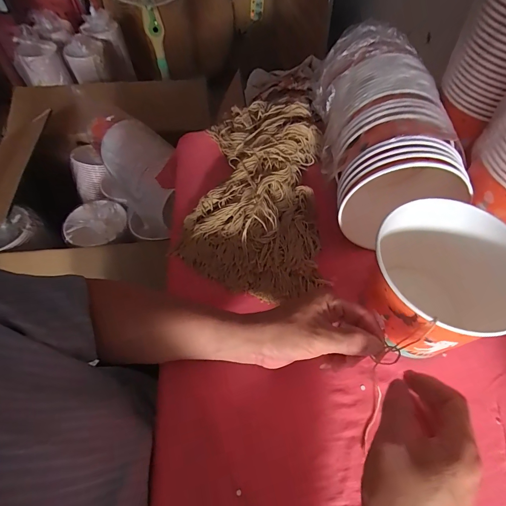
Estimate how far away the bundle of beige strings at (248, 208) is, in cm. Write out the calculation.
Edges: (260, 100), (260, 300)
Physical span ≈ 32.2 cm
Span in pixels = 300 - 100 = 200 px
Focal length ≈ 320 px
Depth = focal length * physical span / span in pixels = 320 * 32.2 / 200 = 51.5 cm
